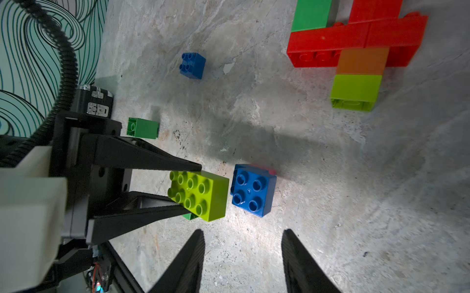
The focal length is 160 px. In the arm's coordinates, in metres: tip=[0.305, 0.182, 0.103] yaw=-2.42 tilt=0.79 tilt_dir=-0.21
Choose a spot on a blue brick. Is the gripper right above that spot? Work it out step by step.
Blue brick: pixel (253, 190)
Going straight down, the gripper lands at: (288, 206)
Error right in the picture: about -0.018 m
Error up in the picture: about 0.019 m
Picture right, in the arm's axes = (cos(yaw), sin(yaw)) = (cos(-2.42), sin(-2.42)) = (-0.751, -0.661)
Picture up, in the arm's axes = (-sin(yaw), cos(yaw)) = (0.661, -0.751)
Move = error right * picture right + error up * picture up = -0.018 * (-0.751, -0.661) + 0.019 * (0.661, -0.751) = (0.026, -0.002) m
Goal = tip + move = (0.305, 0.182) + (0.026, -0.002) = (0.331, 0.180) m
Length of the move = sqrt(0.026^2 + (-0.002)^2) = 0.026 m
Lined up (within 0.02 m)? 0.026 >= 0.02, so no
